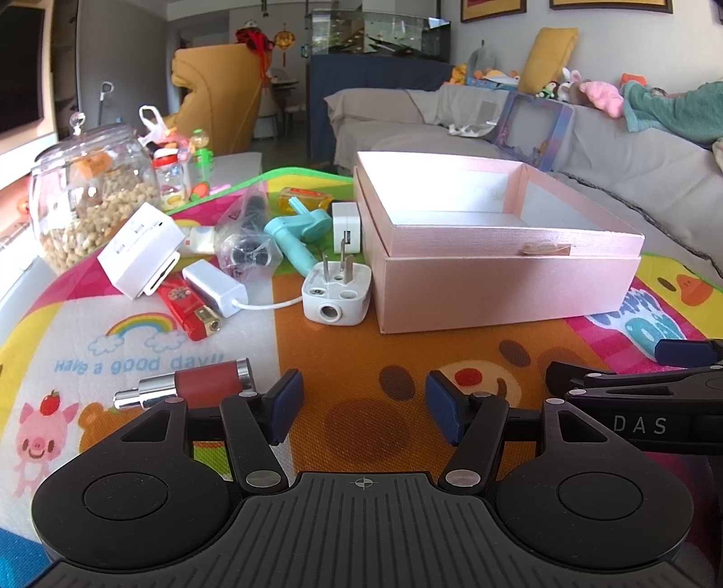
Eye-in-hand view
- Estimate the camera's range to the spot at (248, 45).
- around 1423 mm
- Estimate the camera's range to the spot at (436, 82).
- around 1936 mm
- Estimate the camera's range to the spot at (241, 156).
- around 1232 mm
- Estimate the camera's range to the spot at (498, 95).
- around 1293 mm
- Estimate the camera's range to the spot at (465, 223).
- around 337 mm
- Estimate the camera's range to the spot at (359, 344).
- around 194 mm
